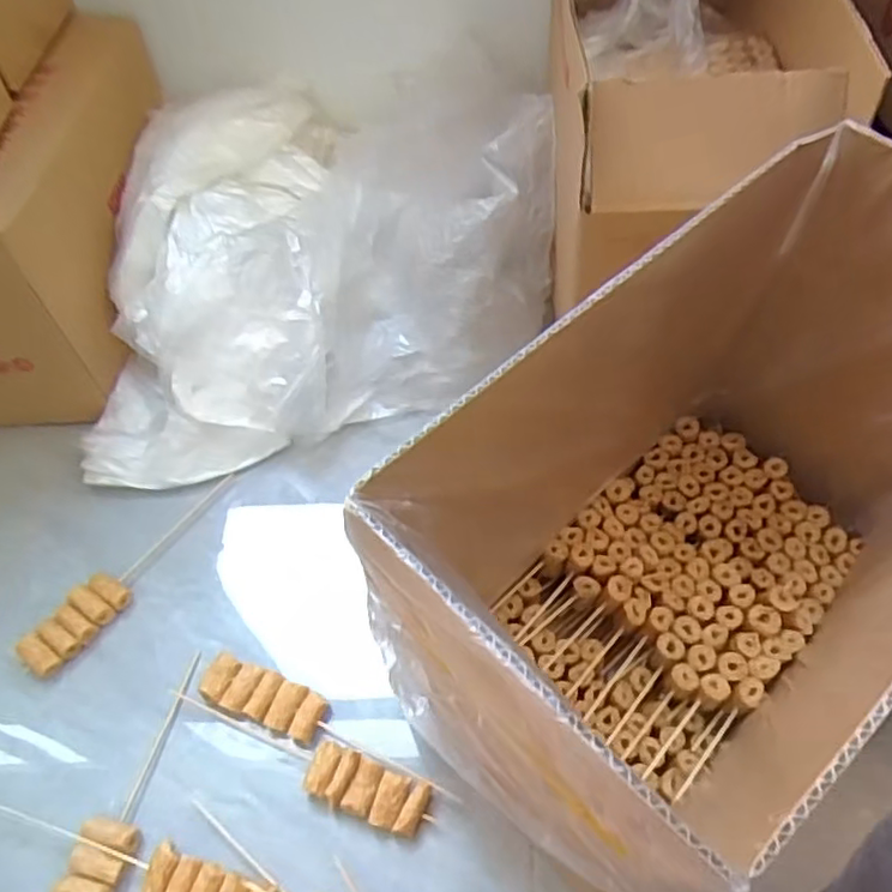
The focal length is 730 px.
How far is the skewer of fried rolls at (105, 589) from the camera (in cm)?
64.4
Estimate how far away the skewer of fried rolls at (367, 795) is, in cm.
53.6
